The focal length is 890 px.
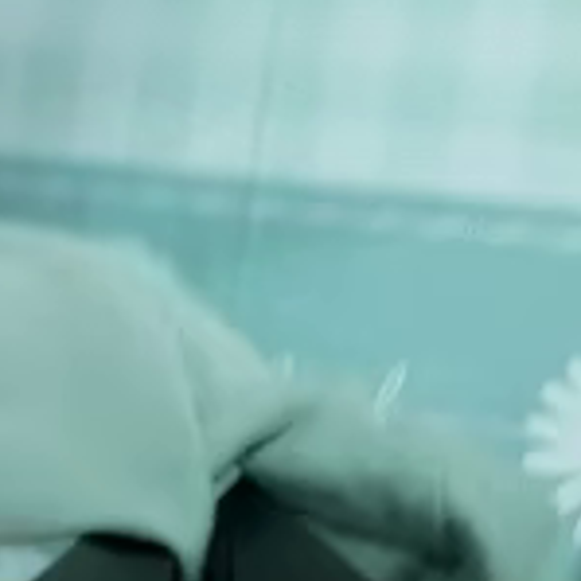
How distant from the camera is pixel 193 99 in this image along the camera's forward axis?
57.2cm

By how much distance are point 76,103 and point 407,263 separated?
241mm

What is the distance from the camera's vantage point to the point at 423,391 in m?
0.53

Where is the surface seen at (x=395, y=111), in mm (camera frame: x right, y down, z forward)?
(62, -108, 551)

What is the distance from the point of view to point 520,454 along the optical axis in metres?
0.51

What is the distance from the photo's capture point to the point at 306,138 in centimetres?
55.7

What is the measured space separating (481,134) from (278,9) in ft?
0.49

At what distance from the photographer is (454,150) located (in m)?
0.54

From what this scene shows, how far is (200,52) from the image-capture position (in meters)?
0.57

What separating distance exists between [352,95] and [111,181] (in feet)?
0.53

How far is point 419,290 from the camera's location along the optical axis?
53.3 cm

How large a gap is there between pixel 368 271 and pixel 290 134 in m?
0.10

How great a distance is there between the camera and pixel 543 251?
525mm

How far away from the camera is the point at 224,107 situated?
56.9 centimetres

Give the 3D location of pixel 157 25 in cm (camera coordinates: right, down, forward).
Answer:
(-8.6, -17.3, 58.1)

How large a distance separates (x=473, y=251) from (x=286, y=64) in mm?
164

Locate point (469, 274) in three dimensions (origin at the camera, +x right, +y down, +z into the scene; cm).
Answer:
(10.2, -0.9, 52.9)

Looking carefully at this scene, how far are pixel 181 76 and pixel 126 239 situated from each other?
0.11 metres
